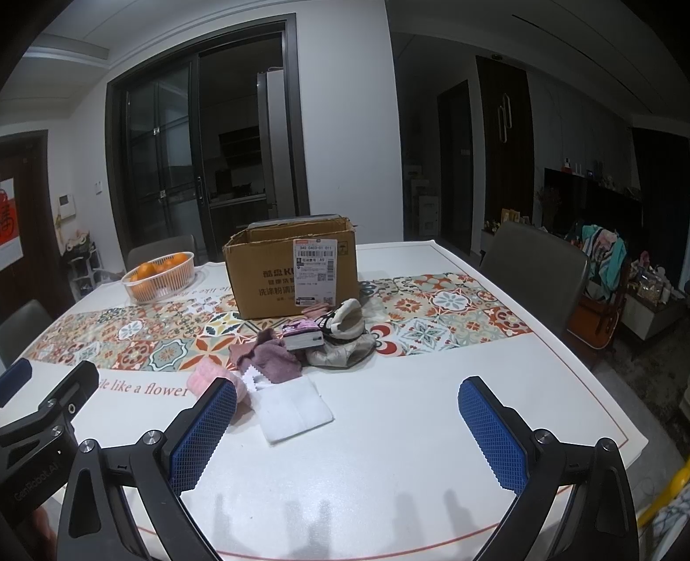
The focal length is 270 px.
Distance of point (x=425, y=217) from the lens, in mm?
Point (x=425, y=217) has a depth from the camera of 3671 millimetres.
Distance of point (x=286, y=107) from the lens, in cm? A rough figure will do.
From where the picture was taken, point (x=286, y=107) is about 148 centimetres away.
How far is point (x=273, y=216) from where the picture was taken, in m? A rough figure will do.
From the viewpoint of this photo, point (x=273, y=216) is 1.89 metres away.
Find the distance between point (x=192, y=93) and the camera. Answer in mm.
From where the picture was taken, point (x=192, y=93) is about 1335 millimetres away.
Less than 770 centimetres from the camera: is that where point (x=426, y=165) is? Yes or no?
Yes
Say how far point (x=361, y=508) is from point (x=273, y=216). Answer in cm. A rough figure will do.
The actual distance between point (x=361, y=508) and point (x=273, y=216) is close to 192 centimetres.
